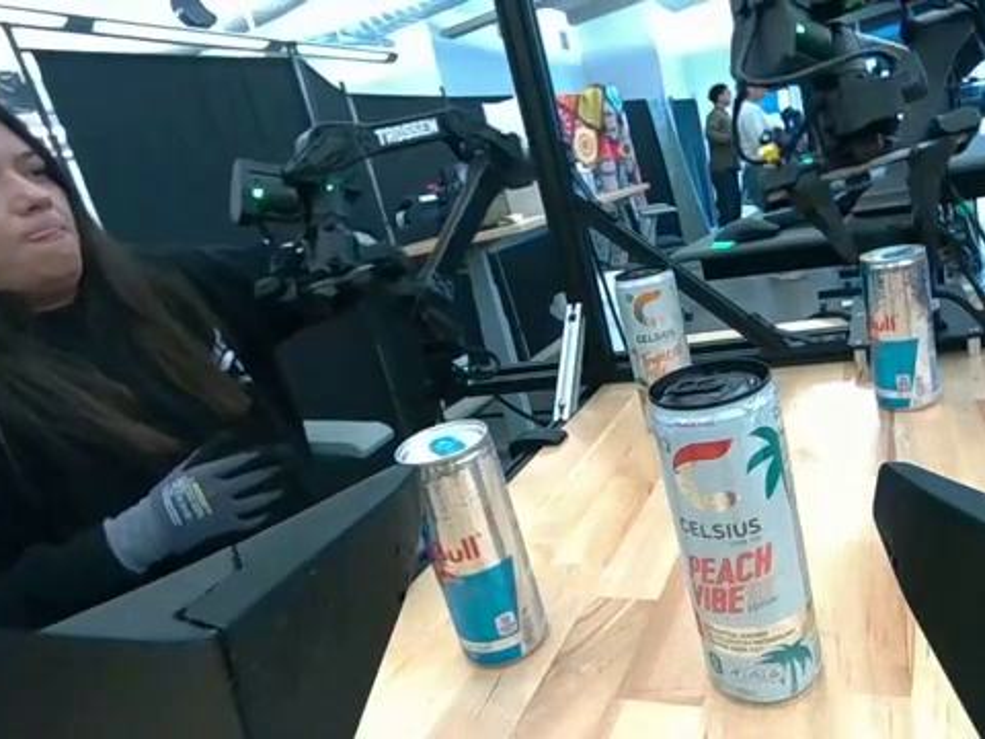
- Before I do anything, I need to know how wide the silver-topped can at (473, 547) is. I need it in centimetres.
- Just about 5.2 cm.
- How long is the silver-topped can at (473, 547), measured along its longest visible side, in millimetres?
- Estimated 143 mm.
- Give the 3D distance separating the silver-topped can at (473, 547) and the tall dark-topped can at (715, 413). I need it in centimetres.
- Close to 16.8 cm.
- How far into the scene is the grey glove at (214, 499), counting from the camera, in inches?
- That's 24.6 in.
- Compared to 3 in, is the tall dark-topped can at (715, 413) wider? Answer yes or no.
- No.
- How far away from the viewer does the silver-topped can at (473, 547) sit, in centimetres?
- Its depth is about 36.3 cm.
